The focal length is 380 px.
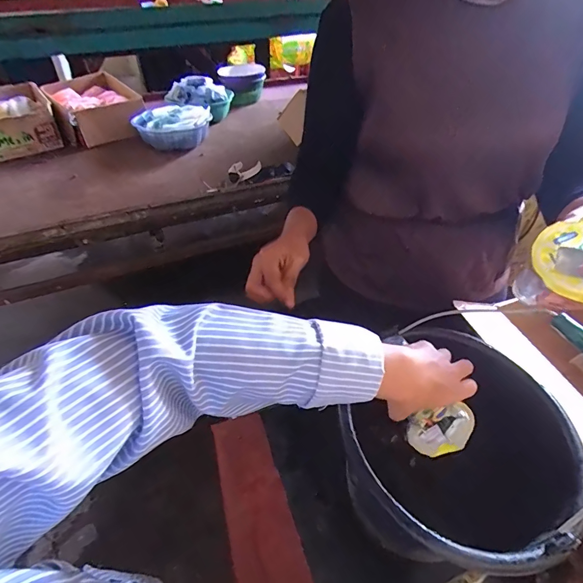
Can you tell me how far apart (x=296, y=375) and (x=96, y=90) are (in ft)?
5.084

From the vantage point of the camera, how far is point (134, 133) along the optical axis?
1321 millimetres

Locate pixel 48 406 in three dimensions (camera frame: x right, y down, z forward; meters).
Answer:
(-0.131, 0.062, 0.207)

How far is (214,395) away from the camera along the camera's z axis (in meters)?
0.287

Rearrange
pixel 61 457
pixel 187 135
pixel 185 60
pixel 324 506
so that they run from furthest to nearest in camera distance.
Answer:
1. pixel 185 60
2. pixel 187 135
3. pixel 324 506
4. pixel 61 457

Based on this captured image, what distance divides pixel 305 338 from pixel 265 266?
0.771 feet

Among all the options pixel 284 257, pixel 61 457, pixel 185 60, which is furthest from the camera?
pixel 185 60

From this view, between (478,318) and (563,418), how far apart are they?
0.604 ft

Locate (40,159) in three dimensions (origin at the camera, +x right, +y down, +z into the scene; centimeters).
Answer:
(-81.5, -42.8, 123.9)

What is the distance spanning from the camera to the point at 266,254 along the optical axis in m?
0.526

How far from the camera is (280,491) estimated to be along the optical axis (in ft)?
1.966

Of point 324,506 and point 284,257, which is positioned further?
point 324,506

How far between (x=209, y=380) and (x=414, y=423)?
10.89 inches

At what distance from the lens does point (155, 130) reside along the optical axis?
1325mm

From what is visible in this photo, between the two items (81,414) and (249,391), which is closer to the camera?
(81,414)

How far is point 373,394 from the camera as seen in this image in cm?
31.1

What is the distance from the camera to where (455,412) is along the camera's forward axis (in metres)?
0.423

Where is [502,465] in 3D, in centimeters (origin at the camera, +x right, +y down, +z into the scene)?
(31.1, 25.5, 56.2)

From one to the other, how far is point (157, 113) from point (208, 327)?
1313 millimetres

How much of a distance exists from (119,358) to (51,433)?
5.8 cm

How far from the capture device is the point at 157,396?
0.826ft

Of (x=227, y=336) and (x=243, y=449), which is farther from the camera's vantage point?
(x=243, y=449)

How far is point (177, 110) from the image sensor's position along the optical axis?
52.96 inches
